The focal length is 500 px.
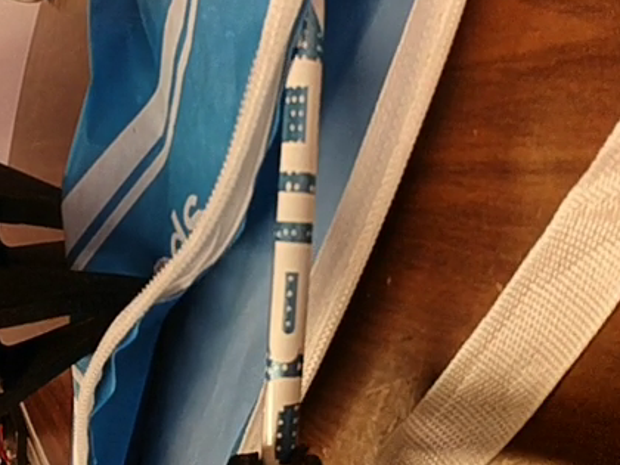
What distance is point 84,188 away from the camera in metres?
0.149

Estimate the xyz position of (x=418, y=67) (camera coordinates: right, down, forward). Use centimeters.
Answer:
(2.2, -3.3, 9.6)

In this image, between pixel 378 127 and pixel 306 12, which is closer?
pixel 306 12

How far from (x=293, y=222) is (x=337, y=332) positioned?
0.044 meters

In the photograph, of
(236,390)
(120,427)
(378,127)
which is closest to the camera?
(378,127)

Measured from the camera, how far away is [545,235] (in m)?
0.083

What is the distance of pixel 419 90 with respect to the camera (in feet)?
0.315

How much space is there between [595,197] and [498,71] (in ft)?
0.105

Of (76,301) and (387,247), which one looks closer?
(387,247)

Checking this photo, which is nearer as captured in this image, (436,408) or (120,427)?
(436,408)

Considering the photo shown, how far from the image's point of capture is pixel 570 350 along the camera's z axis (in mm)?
78

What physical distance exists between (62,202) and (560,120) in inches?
5.69

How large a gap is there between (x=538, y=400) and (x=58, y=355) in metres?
0.141

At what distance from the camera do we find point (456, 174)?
98mm

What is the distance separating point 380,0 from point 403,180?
0.132ft

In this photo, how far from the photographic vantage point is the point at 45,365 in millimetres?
146

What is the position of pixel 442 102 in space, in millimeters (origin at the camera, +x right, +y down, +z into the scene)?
(28, -27, 101)

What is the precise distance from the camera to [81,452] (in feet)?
0.444

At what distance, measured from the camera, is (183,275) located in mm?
116

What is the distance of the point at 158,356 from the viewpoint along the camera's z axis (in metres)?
0.163

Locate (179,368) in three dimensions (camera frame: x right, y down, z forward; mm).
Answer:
(-41, 44, 153)

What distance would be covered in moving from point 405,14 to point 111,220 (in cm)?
10.8

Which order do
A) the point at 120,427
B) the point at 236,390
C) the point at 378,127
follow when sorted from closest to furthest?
the point at 378,127 → the point at 236,390 → the point at 120,427
